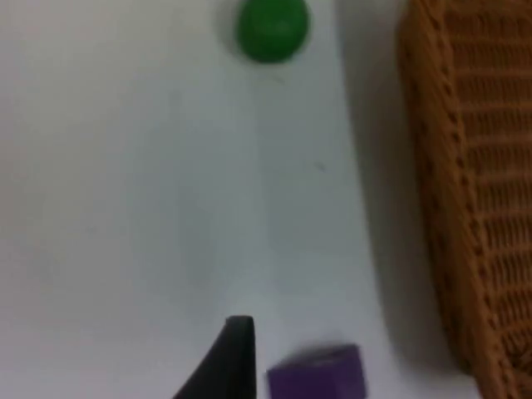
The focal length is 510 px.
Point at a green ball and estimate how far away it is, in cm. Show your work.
Pixel: (272, 28)
Endpoints: (234, 32), (308, 32)
Apparent size = 308 - 234 = 74 px
Actual size ≈ 4.4 cm
Depth = focal length · actual size / apparent size = 510 · 4.4 / 74 = 30.3 cm
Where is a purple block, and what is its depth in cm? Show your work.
Pixel: (317, 375)
Endpoints: (267, 371), (363, 371)
Apparent size = 363 - 267 = 96 px
Actual size ≈ 5.4 cm
Depth = focal length · actual size / apparent size = 510 · 5.4 / 96 = 28.7 cm
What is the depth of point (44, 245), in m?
0.254
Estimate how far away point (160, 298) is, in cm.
26.7
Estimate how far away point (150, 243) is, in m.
0.270
